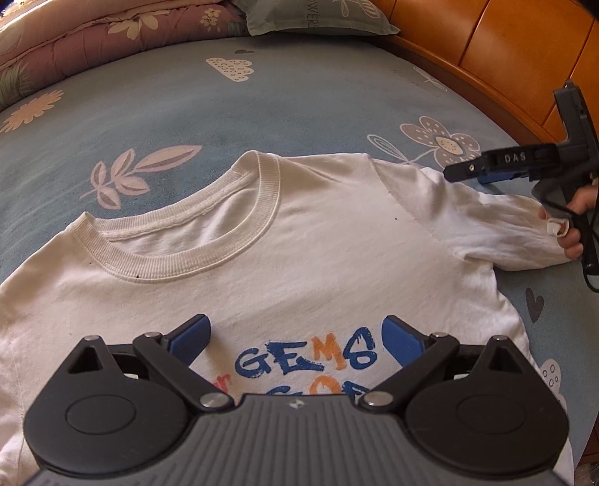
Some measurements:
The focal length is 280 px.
Q: Can you estimate how far the spot at pixel <101, 187> is from the spot at pixel <211, 230> in cm? Format: JSON
A: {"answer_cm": 12.6}
Q: Report the depth value at the spot at pixel <102, 204>. I need it in cm. Format: JSON
A: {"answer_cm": 19.7}
Q: Estimate the camera's range to the spot at pixel <211, 230>. I need it in cm. Format: JSON
A: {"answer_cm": 19.3}
Q: Depth of the spot at pixel <377, 275> from the viewer in cm? Format: JSON
A: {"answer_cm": 19.3}
Q: Between the spot at pixel <101, 187> and the spot at pixel <338, 49>, which is at greater depth? Format: JSON
A: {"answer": "spot at pixel <338, 49>"}
Q: the camera and the spot at pixel <221, 148> more than 20cm apart? Format: JSON
A: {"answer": true}
Q: Need depth of the spot at pixel <123, 89> from the camera. I need it in cm. Format: JSON
A: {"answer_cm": 31.6}
